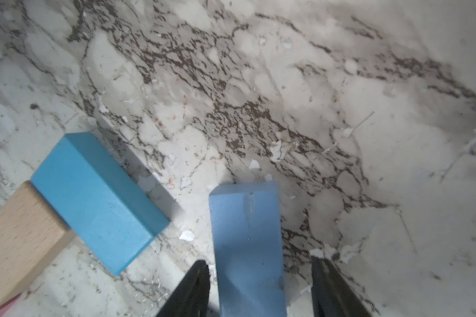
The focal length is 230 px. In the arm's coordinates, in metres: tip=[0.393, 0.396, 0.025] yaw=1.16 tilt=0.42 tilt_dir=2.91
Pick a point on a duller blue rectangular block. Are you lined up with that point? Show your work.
Duller blue rectangular block: at (247, 253)
Where the gripper would land: (257, 274)
Offset right in the picture: about -0.004 m
Offset up in the picture: about 0.009 m
Picture right, in the arm's axes = (cos(yaw), sin(yaw)) = (cos(1.16), sin(1.16)) = (0.399, 0.917)
Picture up, in the arm's axes = (-sin(yaw), cos(yaw)) = (-0.917, 0.399)
Move = offset right * picture right + offset up * picture up = -0.004 * (0.399, 0.917) + 0.009 * (-0.917, 0.399) = (-0.010, 0.000) m
Goal = tip + move = (0.393, 0.396) + (-0.010, 0.000) = (0.383, 0.396) m
Distance to move = sqrt((-0.010)^2 + 0.000^2) = 0.010 m
Lined up (within 0.02 m)? 0.010 < 0.02, so yes
